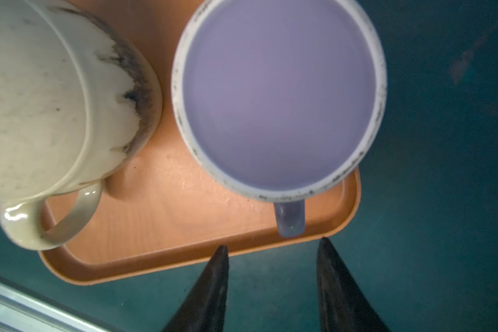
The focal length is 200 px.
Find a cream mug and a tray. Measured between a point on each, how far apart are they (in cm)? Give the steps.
Cream mug: at (34, 98), depth ≈ 7.8 cm
Tray: at (147, 254), depth ≈ 18.0 cm
Offset in the image plane ≈ 11.2 cm
Depth offset = 18.0 − 7.8 = 10.2 cm
Distance = √(offset in the image plane² + depth offset²) = √(11.2² + 10.2²) = 15.1 cm
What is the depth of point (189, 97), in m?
0.069
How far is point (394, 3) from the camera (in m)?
0.146
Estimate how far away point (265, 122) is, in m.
0.071
